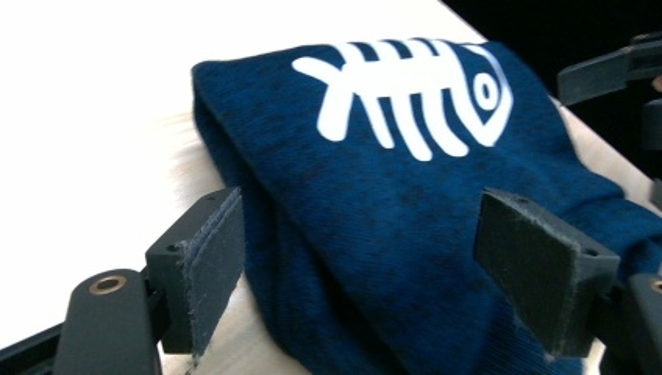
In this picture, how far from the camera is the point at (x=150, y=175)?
Approximately 14.1 cm
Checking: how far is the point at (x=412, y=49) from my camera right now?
Approximately 15.6 cm
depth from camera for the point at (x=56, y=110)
Approximately 14.2 cm
